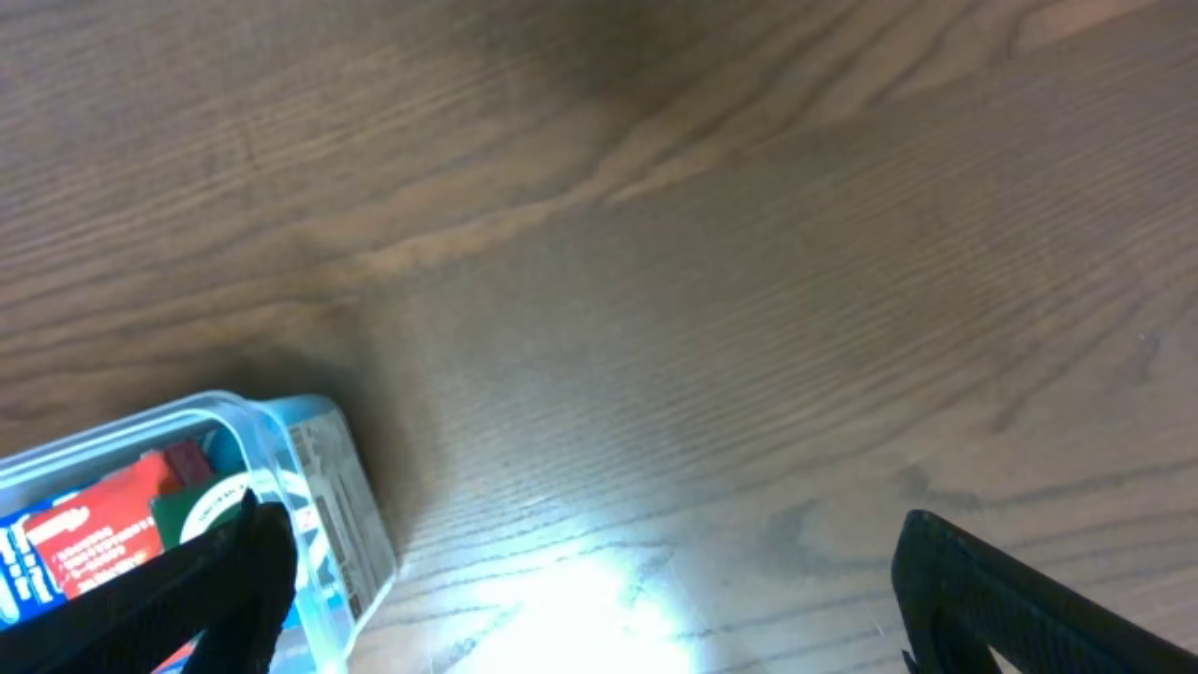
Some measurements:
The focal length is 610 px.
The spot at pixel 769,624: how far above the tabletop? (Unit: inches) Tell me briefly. Its height is 0.0 in.
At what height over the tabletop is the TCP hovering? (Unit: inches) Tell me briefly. The tips are 8.7 in up.
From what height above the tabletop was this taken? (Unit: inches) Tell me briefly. It's 12.4 in up.
